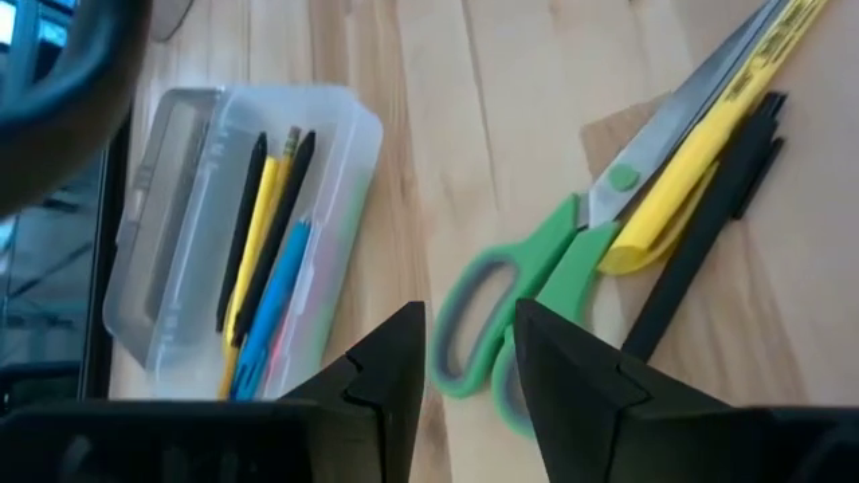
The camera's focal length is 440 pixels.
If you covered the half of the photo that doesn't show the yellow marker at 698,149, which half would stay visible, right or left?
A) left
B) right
B

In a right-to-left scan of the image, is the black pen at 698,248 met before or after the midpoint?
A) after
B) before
B

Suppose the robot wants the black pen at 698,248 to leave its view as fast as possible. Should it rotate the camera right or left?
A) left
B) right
A

